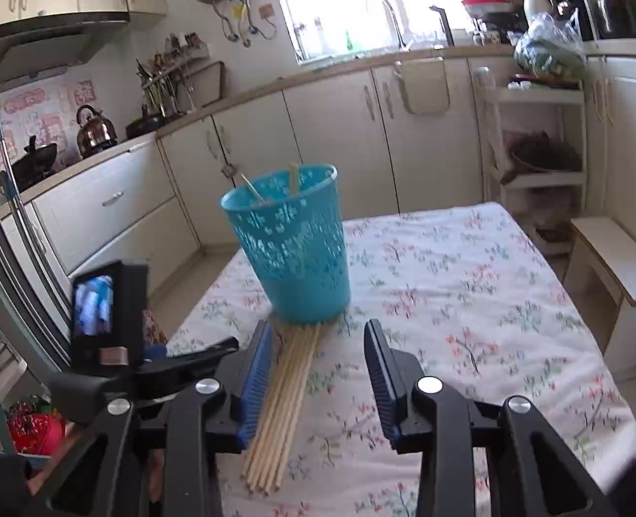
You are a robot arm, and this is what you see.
* **real distance the floral tablecloth seen at <467, 280> to pixel <213, 243>:** 152.8 cm
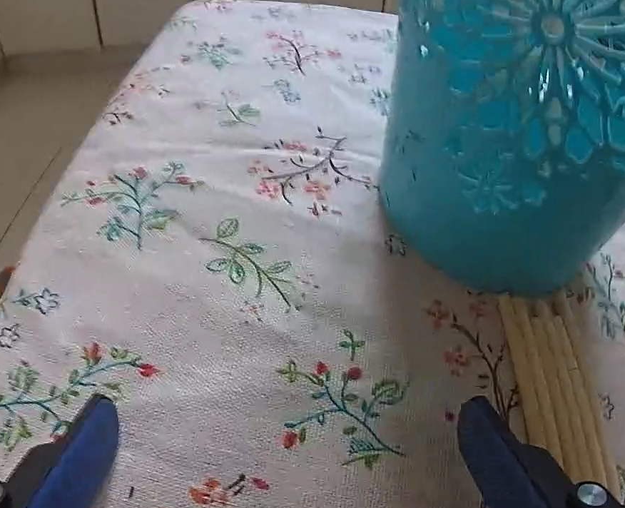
* **real distance the floral tablecloth seen at <218, 316> to pixel <160, 64>:** 17.8 cm
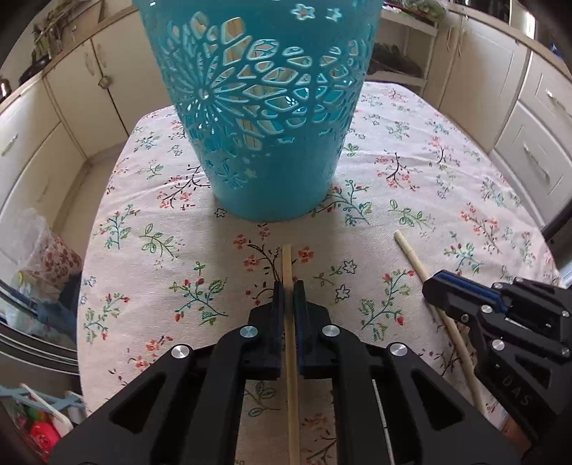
* **real distance the teal basket seen at <264, 107> to pixel <304, 219>:** 9.5 cm
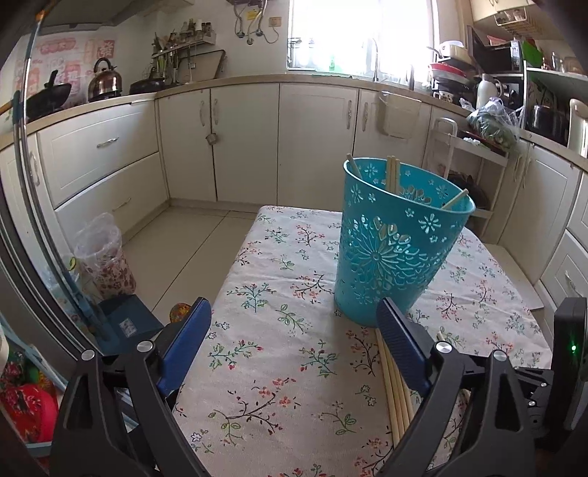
* **real distance the teal perforated basket seen at <396, 242> to the bagged bin seen at <103, 253>:** 85.4 cm
